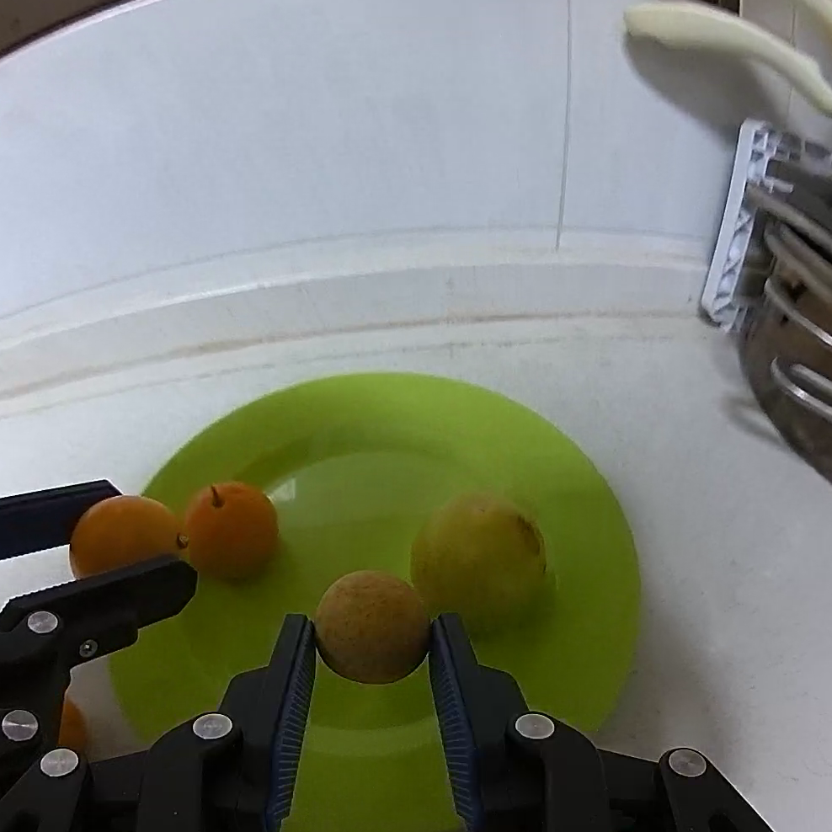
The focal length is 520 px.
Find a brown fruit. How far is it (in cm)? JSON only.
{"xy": [371, 621], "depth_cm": 11.0}
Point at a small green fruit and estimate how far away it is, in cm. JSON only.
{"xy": [479, 557], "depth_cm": 16.4}
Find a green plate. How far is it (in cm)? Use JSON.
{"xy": [353, 458], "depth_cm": 25.1}
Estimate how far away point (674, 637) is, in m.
0.181
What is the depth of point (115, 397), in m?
0.317
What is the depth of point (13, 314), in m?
0.304
